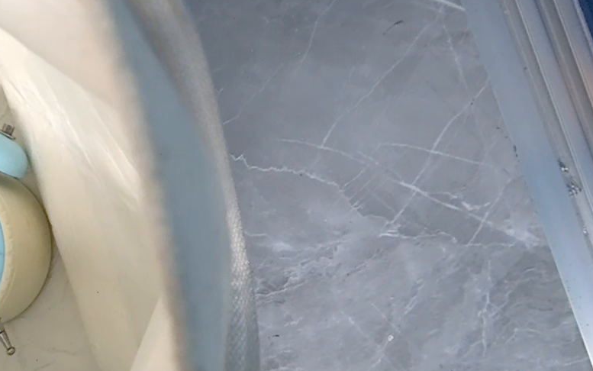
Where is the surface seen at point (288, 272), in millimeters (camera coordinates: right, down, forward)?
(-7, 47, 299)

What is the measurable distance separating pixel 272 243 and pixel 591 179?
0.671 ft

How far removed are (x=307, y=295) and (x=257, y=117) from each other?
10.0 cm

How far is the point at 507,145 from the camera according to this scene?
319 mm

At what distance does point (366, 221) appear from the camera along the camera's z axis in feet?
1.004

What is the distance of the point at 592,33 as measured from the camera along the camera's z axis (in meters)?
0.378

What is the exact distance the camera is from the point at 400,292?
1.003ft

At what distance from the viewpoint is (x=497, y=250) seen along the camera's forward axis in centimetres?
31.4

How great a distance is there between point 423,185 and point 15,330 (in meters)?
0.251

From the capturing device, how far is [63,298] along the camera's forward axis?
28.0cm

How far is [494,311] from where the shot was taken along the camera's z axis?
312 millimetres

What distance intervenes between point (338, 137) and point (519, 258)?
11.9 centimetres

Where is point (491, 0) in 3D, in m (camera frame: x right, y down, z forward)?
(0.112, -0.102, 0.345)

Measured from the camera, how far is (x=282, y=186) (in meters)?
0.301

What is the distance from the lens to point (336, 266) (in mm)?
302

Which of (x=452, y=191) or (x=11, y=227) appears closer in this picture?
(x=11, y=227)

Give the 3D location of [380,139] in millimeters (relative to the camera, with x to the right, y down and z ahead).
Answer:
(44, -23, 310)

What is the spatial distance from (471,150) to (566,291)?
9.1 cm

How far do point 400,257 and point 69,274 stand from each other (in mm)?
191
